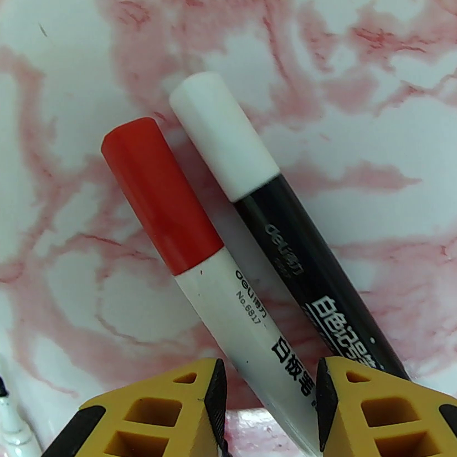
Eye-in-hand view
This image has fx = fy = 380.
Question: To guard the white cap at (215,122) against a sideways collision with the red cap at (136,151), on which side of the white cap at (215,122) should a bumper go, right or left?
Answer: Left.

Question: After a horizontal flip of this frame, like a selfie preview, where would the red cap at (136,151) appear: right or left?
Answer: Right.

